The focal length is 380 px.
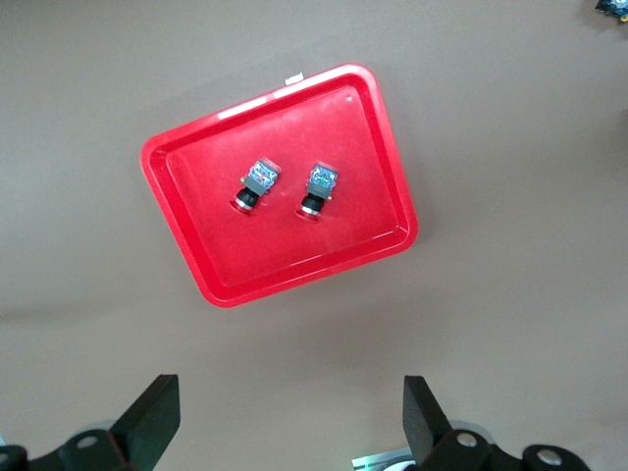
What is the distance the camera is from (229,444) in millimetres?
705

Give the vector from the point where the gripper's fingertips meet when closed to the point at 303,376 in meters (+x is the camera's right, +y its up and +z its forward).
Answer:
(-0.013, -0.173, 0.491)

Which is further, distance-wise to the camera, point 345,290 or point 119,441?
point 345,290

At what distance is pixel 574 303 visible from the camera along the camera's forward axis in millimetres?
610

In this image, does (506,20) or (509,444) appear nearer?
(506,20)

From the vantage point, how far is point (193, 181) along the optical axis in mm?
547

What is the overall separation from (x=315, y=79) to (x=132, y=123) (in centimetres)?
26.3

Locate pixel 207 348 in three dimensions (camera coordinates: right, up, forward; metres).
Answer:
(-0.185, -0.184, 0.640)

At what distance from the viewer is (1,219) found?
57.1cm

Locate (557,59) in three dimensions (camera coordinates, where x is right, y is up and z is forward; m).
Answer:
(0.320, 0.240, 0.501)

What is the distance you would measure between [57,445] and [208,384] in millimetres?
324

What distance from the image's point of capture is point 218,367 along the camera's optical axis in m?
0.652

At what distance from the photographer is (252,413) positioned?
0.681 m

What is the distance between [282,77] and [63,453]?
0.494 metres

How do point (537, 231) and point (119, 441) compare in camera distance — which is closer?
point (119, 441)

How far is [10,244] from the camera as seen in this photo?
58.4 centimetres

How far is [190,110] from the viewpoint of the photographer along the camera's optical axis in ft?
1.714

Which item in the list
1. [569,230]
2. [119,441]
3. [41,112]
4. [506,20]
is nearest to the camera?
[119,441]

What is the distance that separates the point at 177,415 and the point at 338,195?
17.08 inches

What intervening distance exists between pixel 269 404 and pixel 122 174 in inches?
17.90

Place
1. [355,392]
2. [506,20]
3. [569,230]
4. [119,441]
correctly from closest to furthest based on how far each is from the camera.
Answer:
1. [119,441]
2. [506,20]
3. [569,230]
4. [355,392]

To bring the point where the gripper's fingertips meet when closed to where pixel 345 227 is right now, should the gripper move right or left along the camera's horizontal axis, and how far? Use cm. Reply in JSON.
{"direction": "right", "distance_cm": 5.3}

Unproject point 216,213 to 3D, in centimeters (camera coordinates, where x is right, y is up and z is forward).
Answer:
(-14.9, 3.9, 56.2)

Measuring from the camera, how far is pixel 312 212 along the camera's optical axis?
1.798ft

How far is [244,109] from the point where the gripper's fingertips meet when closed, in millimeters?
411

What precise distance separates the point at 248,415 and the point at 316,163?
46.4 cm

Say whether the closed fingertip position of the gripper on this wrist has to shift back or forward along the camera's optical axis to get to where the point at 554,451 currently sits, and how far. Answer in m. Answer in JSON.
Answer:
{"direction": "back", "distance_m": 0.067}
